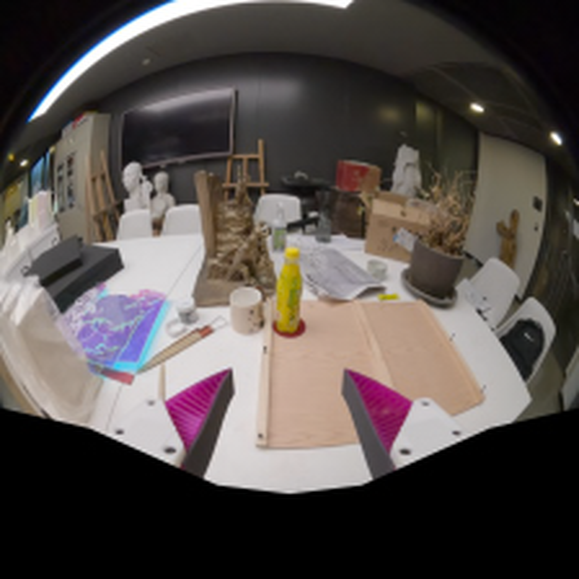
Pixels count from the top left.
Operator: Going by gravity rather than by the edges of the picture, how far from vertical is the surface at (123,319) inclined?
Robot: 89 deg
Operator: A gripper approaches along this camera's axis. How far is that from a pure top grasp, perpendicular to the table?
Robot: 57 deg
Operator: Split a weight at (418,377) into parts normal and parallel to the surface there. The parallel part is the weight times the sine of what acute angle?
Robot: 0 deg
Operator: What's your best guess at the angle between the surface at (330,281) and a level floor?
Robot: 3 deg
